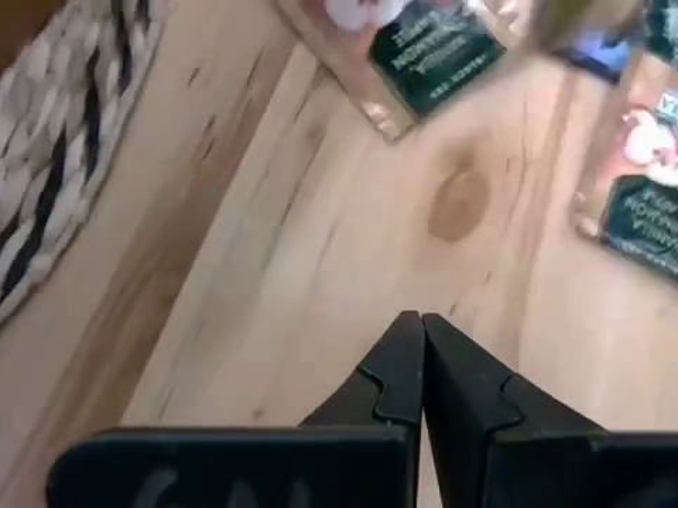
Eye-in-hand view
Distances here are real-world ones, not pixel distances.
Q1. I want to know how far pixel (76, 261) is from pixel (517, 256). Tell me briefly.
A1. The estimated distance from pixel (517, 256) to pixel (76, 261) is 119 millimeters.

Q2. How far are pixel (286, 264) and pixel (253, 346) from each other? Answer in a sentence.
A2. The actual distance between pixel (286, 264) and pixel (253, 346) is close to 23 millimeters.

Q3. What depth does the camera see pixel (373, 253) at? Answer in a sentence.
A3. Relative to the camera, pixel (373, 253) sits at a depth of 129 millimeters.

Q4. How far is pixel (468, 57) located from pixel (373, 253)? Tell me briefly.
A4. The Euclidean distance from pixel (468, 57) to pixel (373, 253) measures 72 millimeters.

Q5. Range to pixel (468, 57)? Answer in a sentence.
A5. In this image, the depth of pixel (468, 57) is roughly 143 millimeters.

